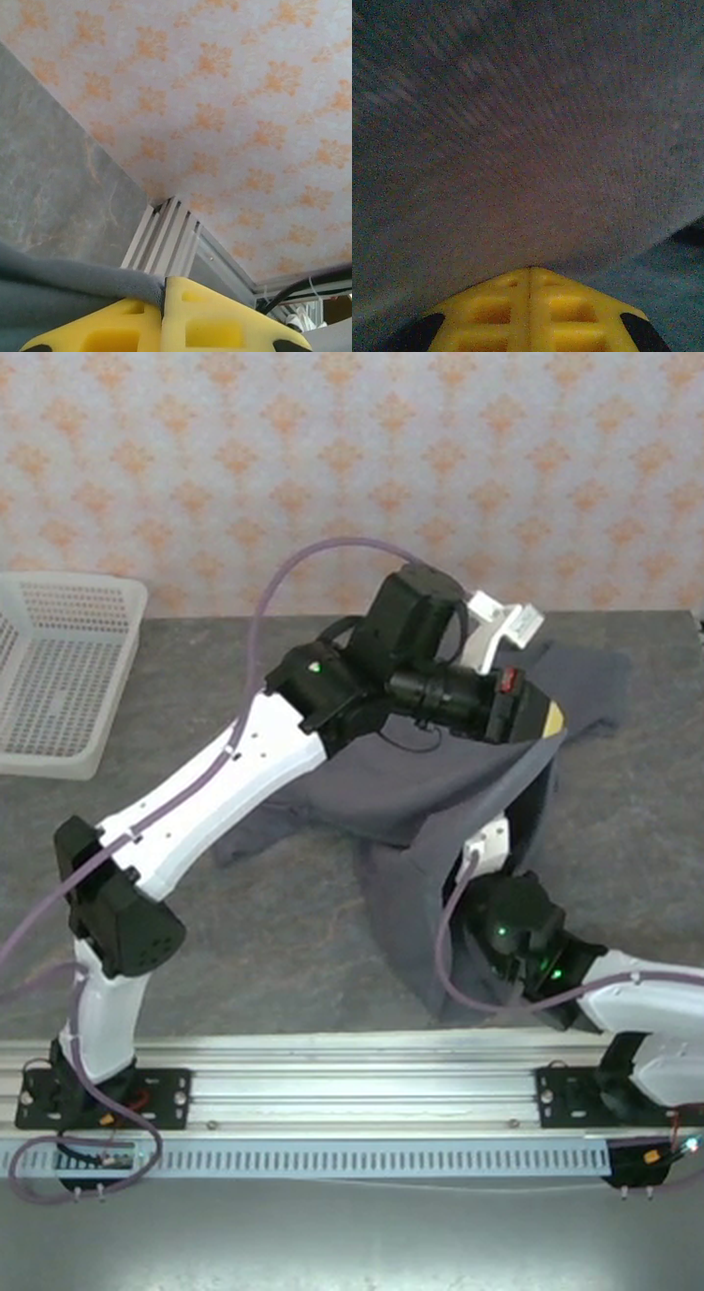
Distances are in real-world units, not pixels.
So how far is the point at [225, 53] from the point at [200, 97]?
Close to 7.9 centimetres.
So how far is the point at [249, 236] from the point at [294, 235]?
Close to 8.3 centimetres.
So how far is the point at [163, 24] from the point at [260, 25]?
Close to 13.0 centimetres.
Estimate depth: the point at [225, 53].
50.0 centimetres or so.
